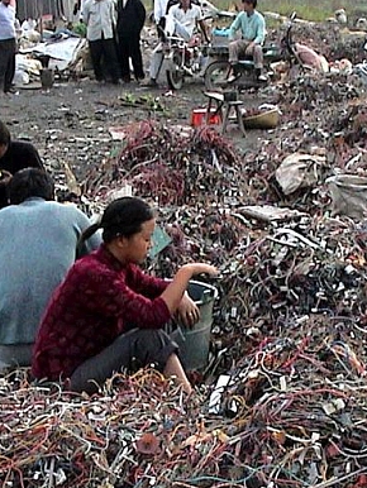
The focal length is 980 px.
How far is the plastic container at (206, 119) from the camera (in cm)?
1068.0
